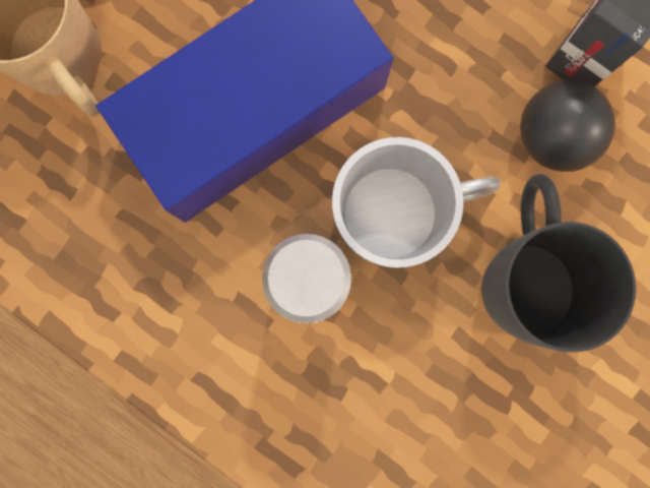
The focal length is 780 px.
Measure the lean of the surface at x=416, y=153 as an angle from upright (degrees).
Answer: 4
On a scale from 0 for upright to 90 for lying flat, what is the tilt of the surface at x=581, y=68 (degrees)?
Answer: 0
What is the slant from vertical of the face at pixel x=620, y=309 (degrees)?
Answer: 0
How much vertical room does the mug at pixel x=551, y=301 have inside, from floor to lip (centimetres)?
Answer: 10.3
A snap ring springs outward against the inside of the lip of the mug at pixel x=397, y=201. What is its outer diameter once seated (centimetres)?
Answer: 7.8
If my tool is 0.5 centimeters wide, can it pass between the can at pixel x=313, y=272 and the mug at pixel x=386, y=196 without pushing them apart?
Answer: yes
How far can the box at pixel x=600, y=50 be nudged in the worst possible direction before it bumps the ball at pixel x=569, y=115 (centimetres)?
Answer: 0.7
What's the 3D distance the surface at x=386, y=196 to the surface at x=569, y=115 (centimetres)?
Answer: 14.3
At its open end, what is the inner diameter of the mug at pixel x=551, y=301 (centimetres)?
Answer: 7.8
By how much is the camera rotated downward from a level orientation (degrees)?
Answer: 85
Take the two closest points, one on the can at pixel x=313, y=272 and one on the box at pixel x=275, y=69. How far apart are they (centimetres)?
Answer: 6.7
